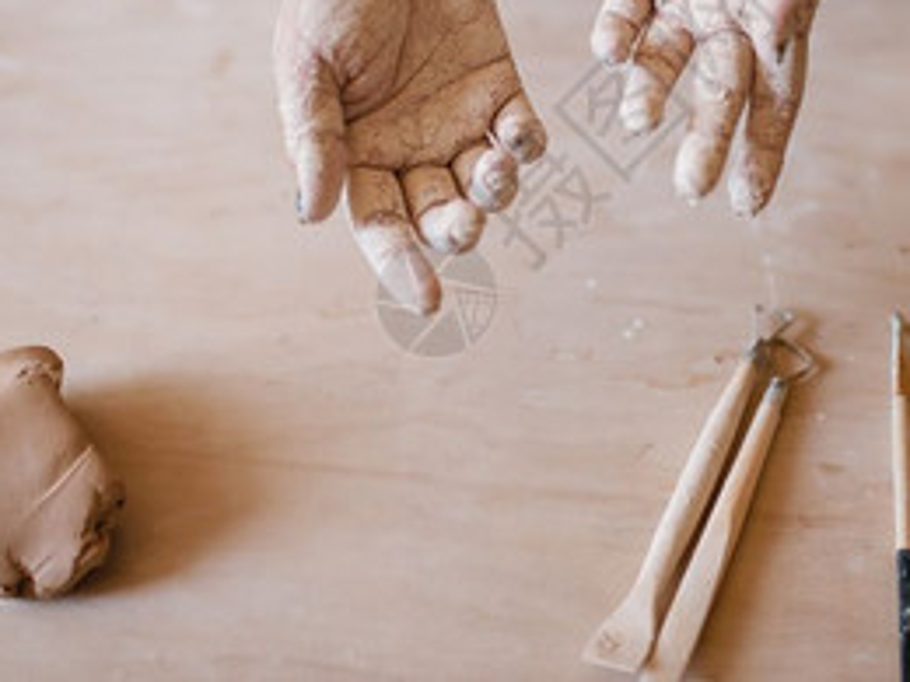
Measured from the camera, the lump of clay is 0.69 m away.
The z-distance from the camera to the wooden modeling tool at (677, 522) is 0.71 m.
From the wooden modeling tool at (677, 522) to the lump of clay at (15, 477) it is 0.24 m.
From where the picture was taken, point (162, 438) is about 0.74 m away.
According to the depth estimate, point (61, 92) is 0.89 m from the camera.
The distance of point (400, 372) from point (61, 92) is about 0.24 m.
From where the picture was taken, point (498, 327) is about 0.79 m away.
